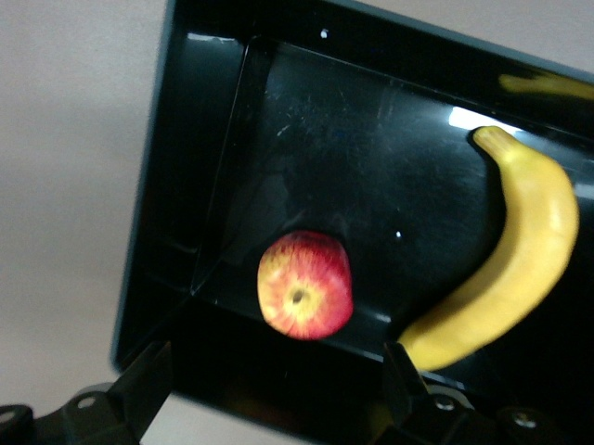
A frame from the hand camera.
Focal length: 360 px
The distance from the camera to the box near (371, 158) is 26.4 cm.
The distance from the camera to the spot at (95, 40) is 27.0 cm.
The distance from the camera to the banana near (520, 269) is 23.7 cm.
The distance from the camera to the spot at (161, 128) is 18.6 cm.
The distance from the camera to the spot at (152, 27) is 26.1 cm.
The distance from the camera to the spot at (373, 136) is 26.0 cm.
